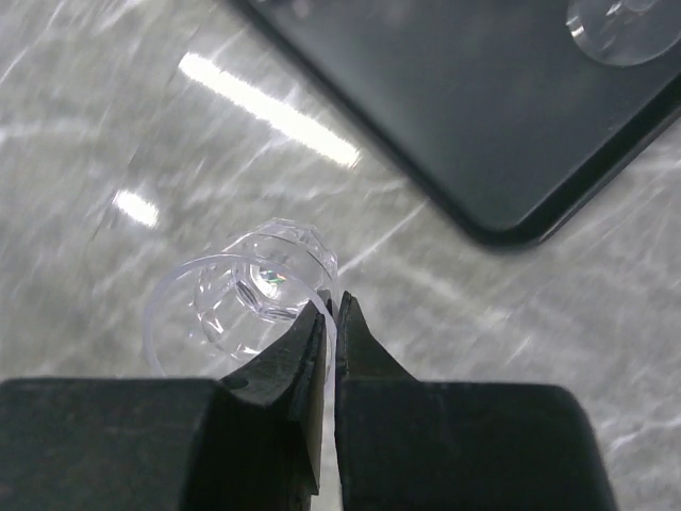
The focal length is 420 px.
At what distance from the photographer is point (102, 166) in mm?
329

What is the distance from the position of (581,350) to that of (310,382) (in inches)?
10.87

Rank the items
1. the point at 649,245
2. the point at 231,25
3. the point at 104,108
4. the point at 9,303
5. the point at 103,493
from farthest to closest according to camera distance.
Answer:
the point at 9,303 → the point at 104,108 → the point at 231,25 → the point at 649,245 → the point at 103,493

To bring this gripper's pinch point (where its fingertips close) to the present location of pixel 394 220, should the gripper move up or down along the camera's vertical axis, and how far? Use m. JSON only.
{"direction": "up", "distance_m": 0.042}

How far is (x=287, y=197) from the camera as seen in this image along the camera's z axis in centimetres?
30.9

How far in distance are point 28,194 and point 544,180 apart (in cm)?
40.0

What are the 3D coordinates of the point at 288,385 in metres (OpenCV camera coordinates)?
(-0.010, 0.023, 0.071)

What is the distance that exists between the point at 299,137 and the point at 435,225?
0.382ft

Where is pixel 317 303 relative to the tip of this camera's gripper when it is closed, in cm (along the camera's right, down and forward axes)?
(-0.4, -0.3, -1.8)

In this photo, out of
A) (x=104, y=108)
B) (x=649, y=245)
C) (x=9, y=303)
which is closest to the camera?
(x=649, y=245)

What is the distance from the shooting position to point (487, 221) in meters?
0.29

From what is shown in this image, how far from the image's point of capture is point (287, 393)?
0.07 metres

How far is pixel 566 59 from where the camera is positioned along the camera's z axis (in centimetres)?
27.2

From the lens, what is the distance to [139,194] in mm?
326

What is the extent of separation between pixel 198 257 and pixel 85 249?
9.9 cm

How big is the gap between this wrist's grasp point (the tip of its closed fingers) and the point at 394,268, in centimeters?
15.8

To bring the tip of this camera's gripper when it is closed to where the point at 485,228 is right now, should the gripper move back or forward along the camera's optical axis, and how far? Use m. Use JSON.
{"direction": "forward", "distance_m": 0.135}

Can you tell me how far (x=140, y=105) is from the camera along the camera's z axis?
0.32m

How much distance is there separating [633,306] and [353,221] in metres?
0.20

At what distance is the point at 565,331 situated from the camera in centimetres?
28.9

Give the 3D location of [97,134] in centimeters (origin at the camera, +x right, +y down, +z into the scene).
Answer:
(-19.8, -9.4, 32.7)

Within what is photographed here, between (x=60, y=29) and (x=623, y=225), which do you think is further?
(x=60, y=29)

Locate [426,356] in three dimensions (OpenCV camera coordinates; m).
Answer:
(0.057, 0.075, 0.304)

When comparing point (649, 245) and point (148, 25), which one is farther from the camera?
point (148, 25)

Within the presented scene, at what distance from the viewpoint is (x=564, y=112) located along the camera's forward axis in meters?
0.28

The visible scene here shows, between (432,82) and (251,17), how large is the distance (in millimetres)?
139
